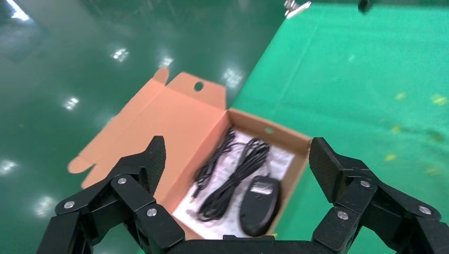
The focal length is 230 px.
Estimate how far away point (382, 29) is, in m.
0.51
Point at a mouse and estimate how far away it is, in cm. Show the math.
Location: (259, 207)
Endpoints: (242, 199), (277, 213)
Size in pixels = √((277 - 242)² + (213 - 199)²) = 38 px
Actual size ≈ 5.7 cm
Distance = focal length · actual size / size in pixels = 230 · 5.7 / 38 = 34.5 cm
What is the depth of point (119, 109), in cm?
56.6
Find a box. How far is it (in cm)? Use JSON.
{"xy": [177, 110], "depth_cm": 49.3}
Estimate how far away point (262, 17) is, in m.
0.64
